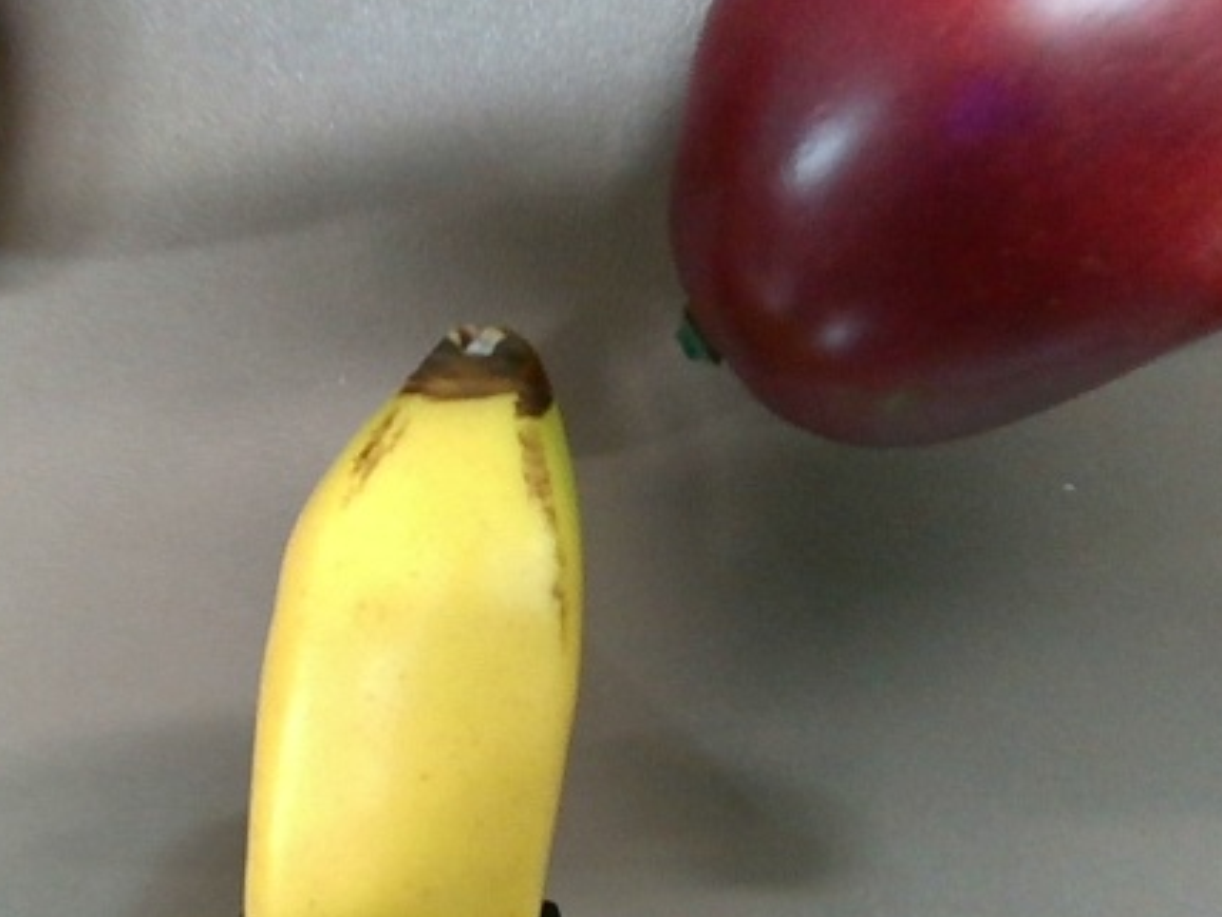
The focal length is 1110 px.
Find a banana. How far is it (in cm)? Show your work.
Position in the image: (420, 679)
Opposite edges: (256, 762), (559, 791)
Size in the image = √((559 - 256)² + (791 - 762)²) = 304 px
Physical size ≈ 3.3 cm
Distance = focal length × physical size / size in the image = 1110 × 3.3 / 304 = 12.0 cm
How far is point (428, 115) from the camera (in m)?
0.146
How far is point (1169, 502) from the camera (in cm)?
16.0
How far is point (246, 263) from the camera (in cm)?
15.7
